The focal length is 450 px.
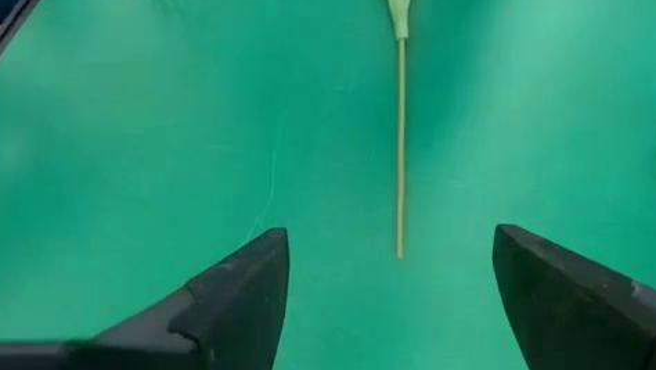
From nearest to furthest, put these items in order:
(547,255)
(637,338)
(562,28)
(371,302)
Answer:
(637,338)
(547,255)
(371,302)
(562,28)

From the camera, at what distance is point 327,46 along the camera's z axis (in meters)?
0.401

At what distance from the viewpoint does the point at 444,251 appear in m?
0.342

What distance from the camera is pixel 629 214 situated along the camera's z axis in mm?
337

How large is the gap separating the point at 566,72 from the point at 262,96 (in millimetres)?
262

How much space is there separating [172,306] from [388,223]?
11.53 inches

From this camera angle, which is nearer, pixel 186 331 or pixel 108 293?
pixel 186 331

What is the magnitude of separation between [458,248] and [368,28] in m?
0.210

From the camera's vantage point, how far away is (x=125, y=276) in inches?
14.08

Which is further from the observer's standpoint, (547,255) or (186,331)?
(547,255)

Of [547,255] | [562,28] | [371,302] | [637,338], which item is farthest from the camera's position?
[562,28]

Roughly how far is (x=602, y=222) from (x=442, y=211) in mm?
123

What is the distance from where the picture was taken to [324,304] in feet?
1.112

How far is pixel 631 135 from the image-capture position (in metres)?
0.354

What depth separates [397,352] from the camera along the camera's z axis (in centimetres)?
32.5

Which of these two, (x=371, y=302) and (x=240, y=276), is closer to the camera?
(x=240, y=276)

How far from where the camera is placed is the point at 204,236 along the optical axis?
362 millimetres

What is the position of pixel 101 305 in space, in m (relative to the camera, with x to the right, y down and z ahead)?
(-0.175, 0.093, 0.353)

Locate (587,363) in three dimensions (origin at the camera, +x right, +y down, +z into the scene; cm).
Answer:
(4.1, 2.8, 7.0)

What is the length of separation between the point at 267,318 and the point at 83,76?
0.408 m

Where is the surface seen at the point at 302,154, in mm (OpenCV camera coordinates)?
(-21, -25, 374)

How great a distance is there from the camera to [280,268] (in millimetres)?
96

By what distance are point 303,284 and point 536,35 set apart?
0.959 ft
